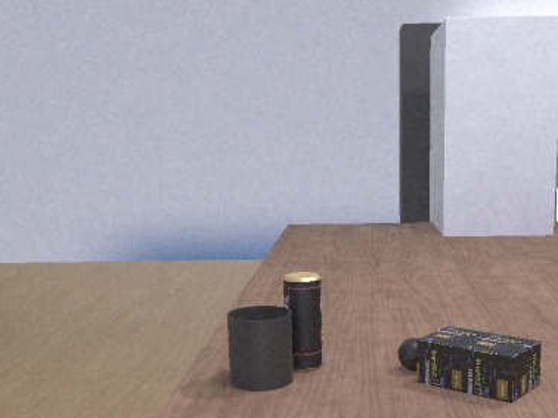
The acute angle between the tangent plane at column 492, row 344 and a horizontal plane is 1°.
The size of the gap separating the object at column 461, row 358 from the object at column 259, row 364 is 167 mm.
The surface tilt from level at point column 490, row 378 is 90°.
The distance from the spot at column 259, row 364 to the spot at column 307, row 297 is 120 mm.
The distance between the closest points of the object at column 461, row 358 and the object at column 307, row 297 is 145 mm.
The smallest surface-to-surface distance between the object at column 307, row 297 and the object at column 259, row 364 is 11 mm.
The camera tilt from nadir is 84°.
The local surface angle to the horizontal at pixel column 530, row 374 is 90°.
